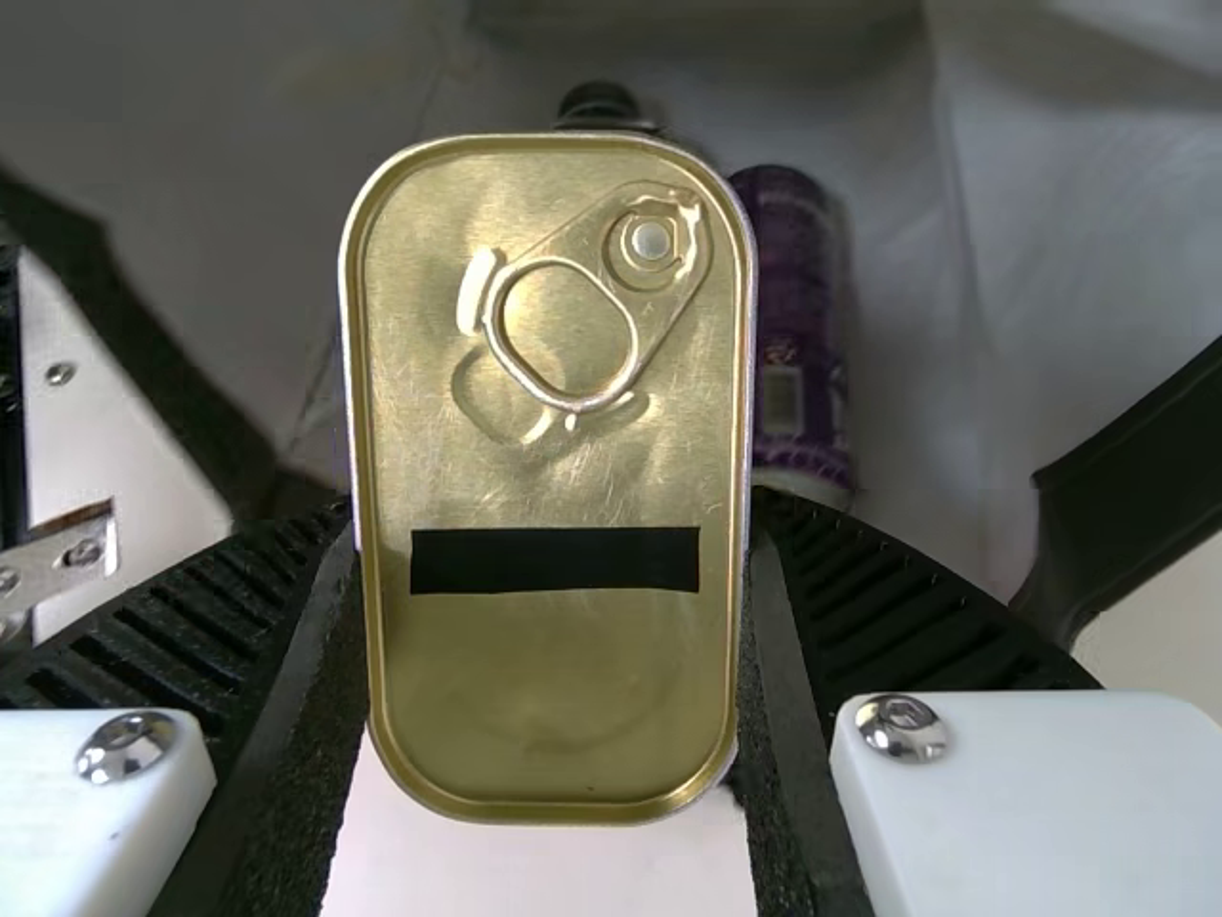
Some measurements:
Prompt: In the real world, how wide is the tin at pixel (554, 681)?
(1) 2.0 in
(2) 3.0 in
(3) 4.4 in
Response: (1)

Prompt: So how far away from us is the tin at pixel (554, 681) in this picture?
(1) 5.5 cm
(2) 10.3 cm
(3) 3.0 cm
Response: (2)

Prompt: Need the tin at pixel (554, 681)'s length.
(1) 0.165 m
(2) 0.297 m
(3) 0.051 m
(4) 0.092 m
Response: (4)

